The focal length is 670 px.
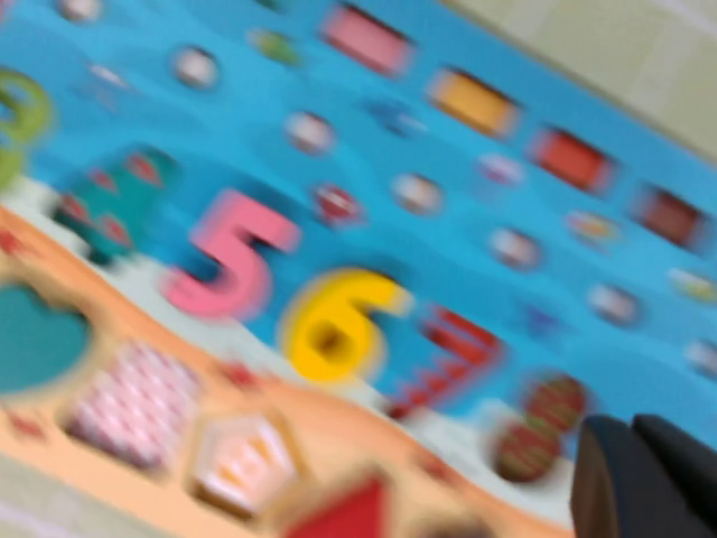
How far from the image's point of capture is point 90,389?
0.204 m

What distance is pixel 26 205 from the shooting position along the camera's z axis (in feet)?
0.672

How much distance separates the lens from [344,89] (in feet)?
0.699

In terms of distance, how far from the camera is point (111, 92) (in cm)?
20.6

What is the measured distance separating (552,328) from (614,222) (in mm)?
41

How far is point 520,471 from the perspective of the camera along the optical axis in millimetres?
224

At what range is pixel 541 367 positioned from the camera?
224 millimetres

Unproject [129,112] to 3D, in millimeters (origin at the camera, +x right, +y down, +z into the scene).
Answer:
(-67, -50, 207)

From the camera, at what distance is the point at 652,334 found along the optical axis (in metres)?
0.228

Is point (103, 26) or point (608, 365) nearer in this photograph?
point (103, 26)

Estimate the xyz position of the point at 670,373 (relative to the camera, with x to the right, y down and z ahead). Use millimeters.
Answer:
(108, 32, 229)

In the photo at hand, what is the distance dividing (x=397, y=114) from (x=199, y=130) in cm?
6.2

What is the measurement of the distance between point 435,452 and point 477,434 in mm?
15

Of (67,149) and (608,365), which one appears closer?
(67,149)

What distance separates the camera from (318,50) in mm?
212

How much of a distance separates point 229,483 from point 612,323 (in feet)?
0.441

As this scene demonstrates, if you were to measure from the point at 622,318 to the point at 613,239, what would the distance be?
0.027m

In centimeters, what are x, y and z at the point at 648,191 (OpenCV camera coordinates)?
(9.9, -2.9, 22.7)

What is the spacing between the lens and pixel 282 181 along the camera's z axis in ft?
0.698

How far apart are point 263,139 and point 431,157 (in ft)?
0.176
